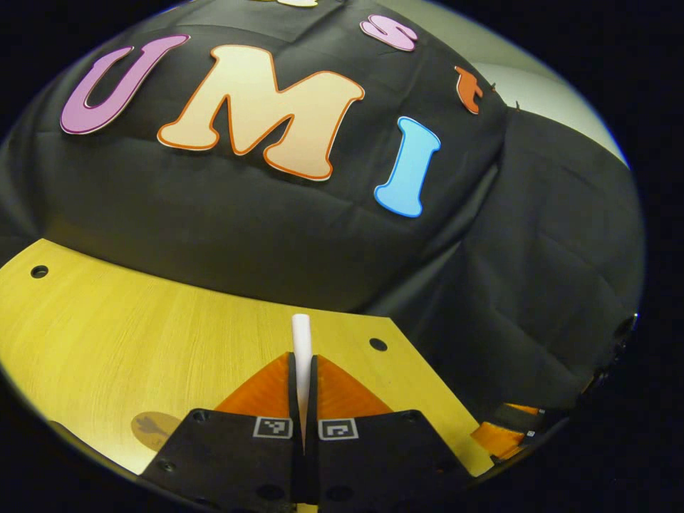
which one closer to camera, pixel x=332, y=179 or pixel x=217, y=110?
pixel x=217, y=110
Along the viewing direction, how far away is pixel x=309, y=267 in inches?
about 20.7in
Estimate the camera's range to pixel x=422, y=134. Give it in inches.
about 19.0in
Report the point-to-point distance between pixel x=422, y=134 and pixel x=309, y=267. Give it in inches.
about 19.0in
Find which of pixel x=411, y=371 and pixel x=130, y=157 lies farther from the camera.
pixel x=411, y=371
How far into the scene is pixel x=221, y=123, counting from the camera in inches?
about 11.6in
